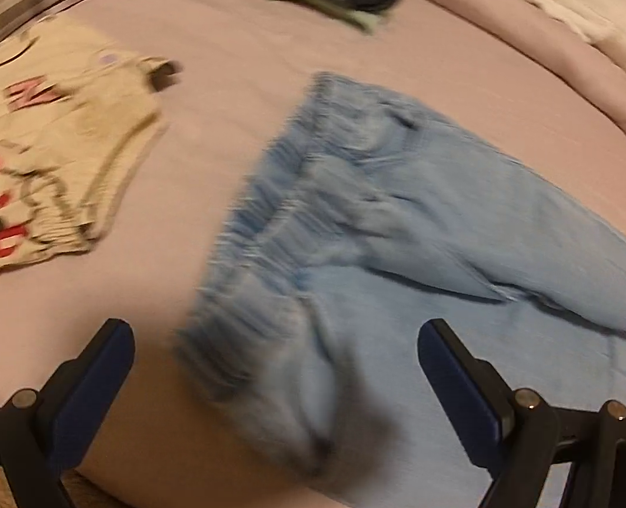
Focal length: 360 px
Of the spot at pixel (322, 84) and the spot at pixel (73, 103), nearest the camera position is the spot at pixel (73, 103).
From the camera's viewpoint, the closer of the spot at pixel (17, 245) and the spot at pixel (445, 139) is the spot at pixel (17, 245).
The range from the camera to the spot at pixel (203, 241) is 7 in.
